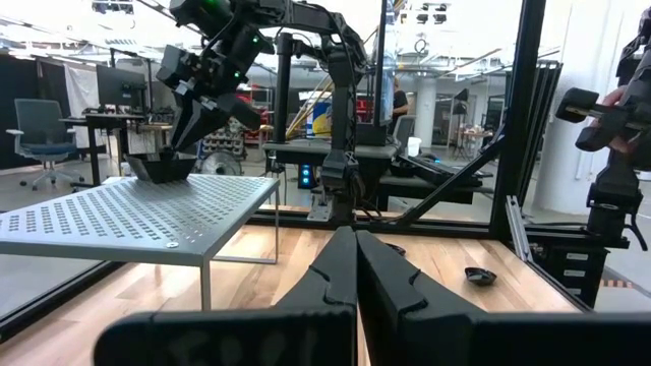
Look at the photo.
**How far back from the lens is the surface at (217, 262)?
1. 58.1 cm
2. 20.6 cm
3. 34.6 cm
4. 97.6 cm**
1

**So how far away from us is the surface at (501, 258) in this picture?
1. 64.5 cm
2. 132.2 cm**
1

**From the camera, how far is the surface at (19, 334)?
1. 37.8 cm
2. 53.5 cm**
1

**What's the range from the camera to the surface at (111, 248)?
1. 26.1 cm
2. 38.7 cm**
1

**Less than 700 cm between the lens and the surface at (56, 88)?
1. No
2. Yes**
2

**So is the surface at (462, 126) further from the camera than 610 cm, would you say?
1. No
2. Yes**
1

